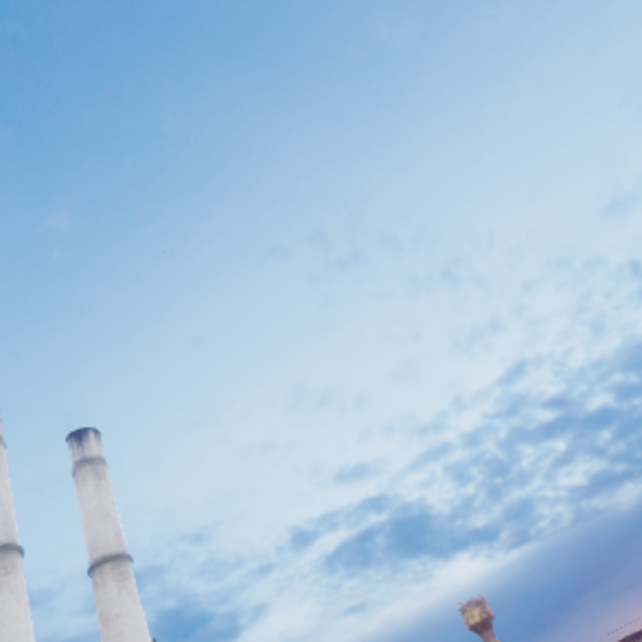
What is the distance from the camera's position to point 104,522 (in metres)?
38.9

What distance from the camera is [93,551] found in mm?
37971

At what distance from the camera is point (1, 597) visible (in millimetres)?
30850

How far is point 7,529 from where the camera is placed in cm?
3313
